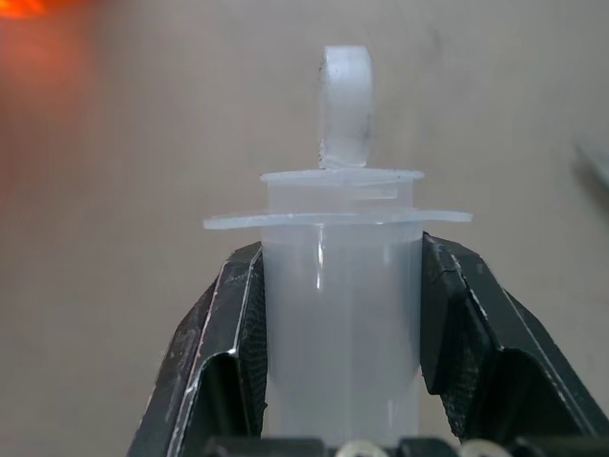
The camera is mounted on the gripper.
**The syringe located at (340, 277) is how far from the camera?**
About 7.8 centimetres from the camera.

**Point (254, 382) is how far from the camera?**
About 6.9 centimetres from the camera.

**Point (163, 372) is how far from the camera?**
About 6.0 centimetres from the camera.

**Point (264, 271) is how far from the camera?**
About 8.4 centimetres from the camera.

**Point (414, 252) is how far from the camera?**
About 8.3 centimetres from the camera.

